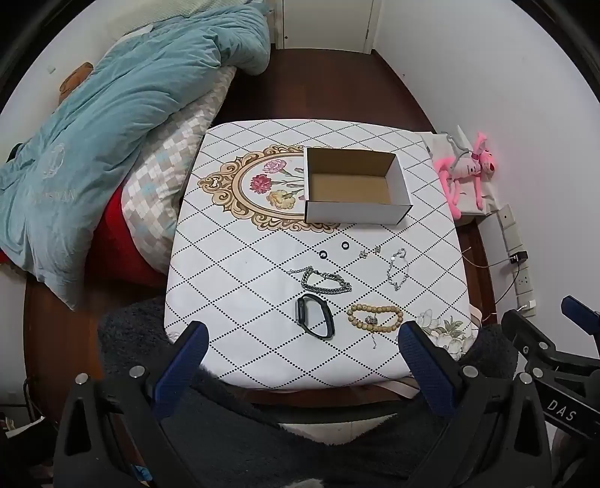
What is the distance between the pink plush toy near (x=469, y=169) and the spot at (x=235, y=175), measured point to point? ~88.1 centimeters
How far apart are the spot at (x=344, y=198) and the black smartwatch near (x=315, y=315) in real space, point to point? ~22.2 centimeters
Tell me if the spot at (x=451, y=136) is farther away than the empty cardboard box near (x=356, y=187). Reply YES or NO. YES
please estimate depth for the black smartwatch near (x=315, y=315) ~35.2 centimeters
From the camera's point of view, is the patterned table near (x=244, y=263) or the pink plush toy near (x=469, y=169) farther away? the pink plush toy
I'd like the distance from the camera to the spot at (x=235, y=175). ~44.0 centimeters
